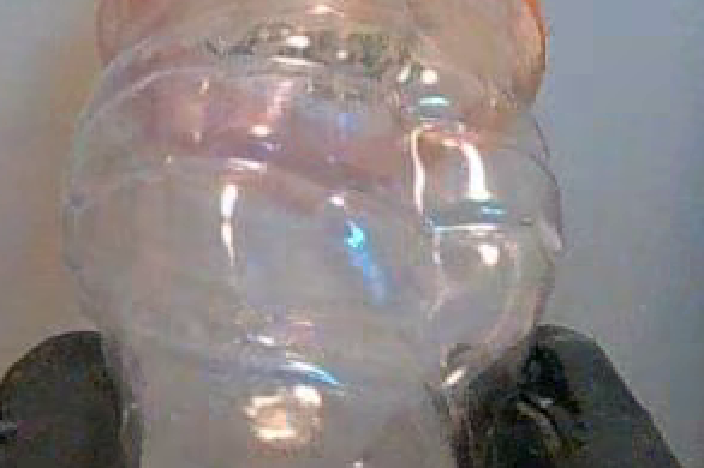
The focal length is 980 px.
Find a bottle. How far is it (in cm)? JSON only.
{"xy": [313, 219], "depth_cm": 8.6}
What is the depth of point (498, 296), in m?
0.087
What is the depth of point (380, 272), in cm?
8.5
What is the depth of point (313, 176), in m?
0.088
